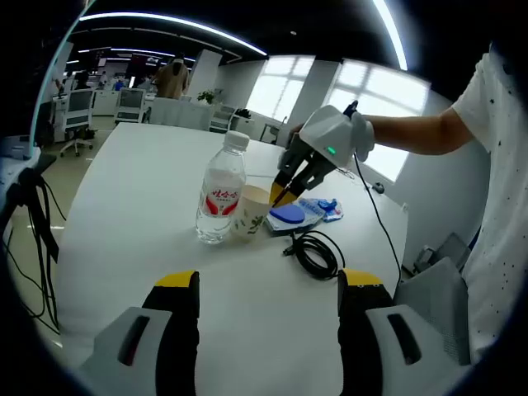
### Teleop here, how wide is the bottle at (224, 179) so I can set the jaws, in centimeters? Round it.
5

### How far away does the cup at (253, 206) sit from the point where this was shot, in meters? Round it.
0.27

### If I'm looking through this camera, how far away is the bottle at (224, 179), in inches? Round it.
9

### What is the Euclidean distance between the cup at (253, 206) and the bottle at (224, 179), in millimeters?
76

